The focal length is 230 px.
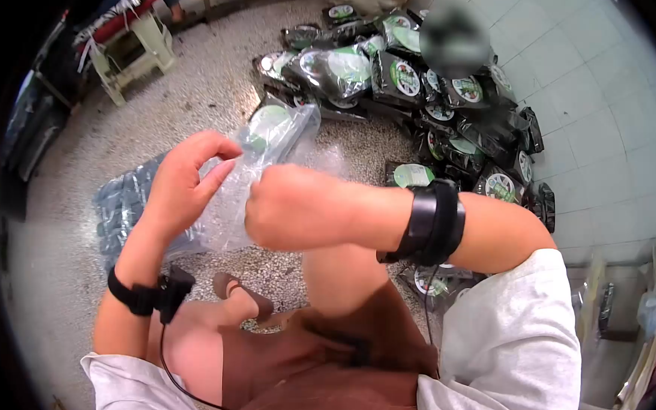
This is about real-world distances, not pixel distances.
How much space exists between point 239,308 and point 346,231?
0.488m

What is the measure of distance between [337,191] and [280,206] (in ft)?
0.158

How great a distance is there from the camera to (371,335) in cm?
32.3

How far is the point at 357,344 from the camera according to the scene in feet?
1.020

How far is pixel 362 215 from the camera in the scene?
18.7cm

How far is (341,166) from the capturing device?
856 millimetres

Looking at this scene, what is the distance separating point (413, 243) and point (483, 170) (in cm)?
79.8

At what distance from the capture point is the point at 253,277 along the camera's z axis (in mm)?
729

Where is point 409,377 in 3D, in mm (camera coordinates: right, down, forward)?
(93, 202, 201)

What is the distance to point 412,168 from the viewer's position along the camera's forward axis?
798 millimetres

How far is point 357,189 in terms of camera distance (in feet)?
0.625

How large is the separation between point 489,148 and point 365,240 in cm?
74.5

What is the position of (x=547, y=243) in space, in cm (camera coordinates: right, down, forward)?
(22.3, 3.5, 15.2)

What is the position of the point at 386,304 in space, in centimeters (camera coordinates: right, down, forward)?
(9.3, 16.0, 33.8)

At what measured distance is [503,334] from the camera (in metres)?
0.128

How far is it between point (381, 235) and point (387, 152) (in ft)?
2.578

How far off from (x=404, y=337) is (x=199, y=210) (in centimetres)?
35.7

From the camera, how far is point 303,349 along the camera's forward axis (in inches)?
11.70
